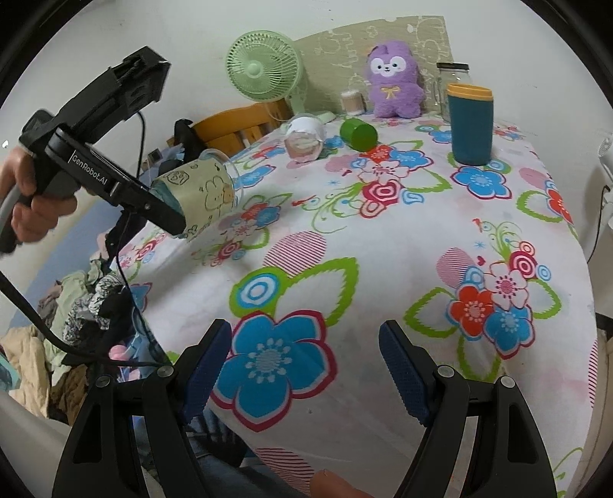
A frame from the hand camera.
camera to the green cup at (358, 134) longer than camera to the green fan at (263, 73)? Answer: no
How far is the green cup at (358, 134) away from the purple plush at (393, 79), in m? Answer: about 0.261 m
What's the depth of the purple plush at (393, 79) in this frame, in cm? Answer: about 39.3 cm
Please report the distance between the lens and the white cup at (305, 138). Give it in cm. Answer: about 33.4 cm
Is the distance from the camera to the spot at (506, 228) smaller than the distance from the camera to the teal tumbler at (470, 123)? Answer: yes
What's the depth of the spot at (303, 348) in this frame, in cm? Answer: about 14.7 cm
